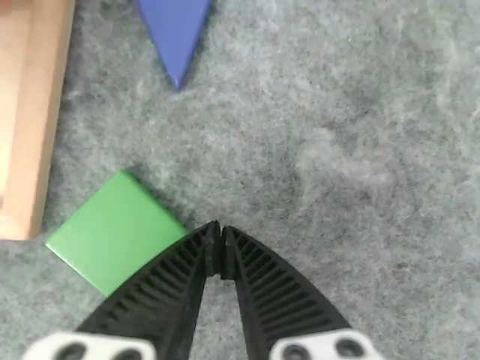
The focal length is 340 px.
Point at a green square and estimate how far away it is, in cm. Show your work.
Pixel: (112, 241)
Edges: (77, 272), (154, 200)
Size in pixels = sqrt((154 - 77)**2 + (272 - 200)**2) = 105 px
Real size ~ 3.4 cm
Depth = focal length * real size / size in pixels = 340 * 3.4 / 105 = 11.0 cm
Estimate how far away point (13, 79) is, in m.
0.111
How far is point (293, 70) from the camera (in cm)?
13.0
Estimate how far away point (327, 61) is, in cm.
13.1
